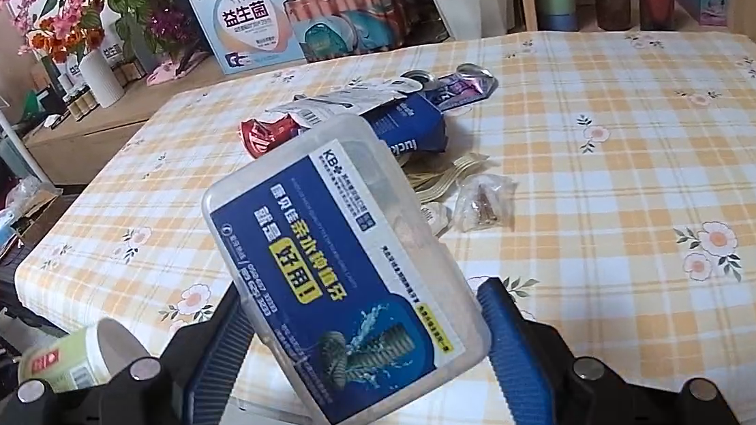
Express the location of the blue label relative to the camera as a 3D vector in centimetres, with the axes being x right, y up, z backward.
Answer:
(-0.7, -2.2, -10.4)
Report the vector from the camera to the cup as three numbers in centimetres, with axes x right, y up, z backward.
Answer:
(-13.7, -8.2, -14.9)
